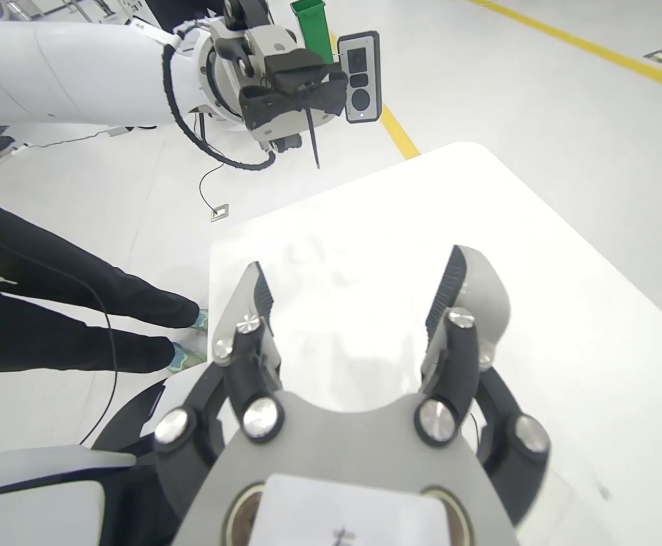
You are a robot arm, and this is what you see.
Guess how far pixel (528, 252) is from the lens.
0.35 m
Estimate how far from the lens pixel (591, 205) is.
1.09 m
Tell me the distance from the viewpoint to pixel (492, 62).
1.78 m
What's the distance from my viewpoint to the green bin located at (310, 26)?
1.87 m
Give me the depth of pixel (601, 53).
1.59 m
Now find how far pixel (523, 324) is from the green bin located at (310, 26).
2.56 m
